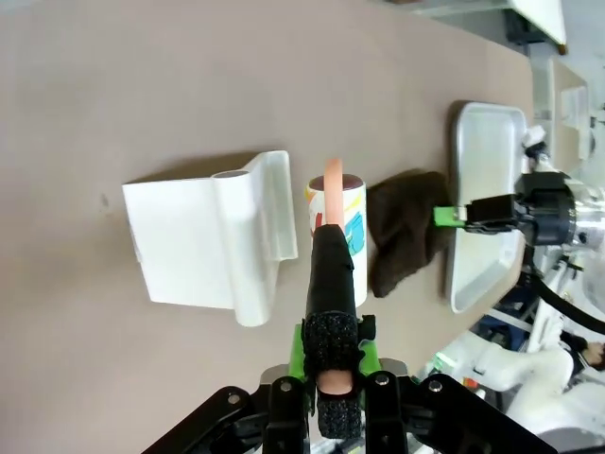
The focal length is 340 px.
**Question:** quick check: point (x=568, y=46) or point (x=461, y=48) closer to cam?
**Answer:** point (x=461, y=48)

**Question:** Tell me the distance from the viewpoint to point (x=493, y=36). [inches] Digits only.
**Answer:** 87.0

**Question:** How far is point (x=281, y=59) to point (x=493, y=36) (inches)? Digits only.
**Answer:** 114.2

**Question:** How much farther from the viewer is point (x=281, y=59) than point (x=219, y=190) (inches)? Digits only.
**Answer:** 3.4

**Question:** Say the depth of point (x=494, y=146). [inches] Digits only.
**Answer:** 22.3

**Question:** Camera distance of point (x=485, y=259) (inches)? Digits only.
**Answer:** 25.3

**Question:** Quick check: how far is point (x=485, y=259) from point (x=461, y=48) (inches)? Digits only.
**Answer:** 16.5

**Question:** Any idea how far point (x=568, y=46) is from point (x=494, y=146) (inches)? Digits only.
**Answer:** 127.9

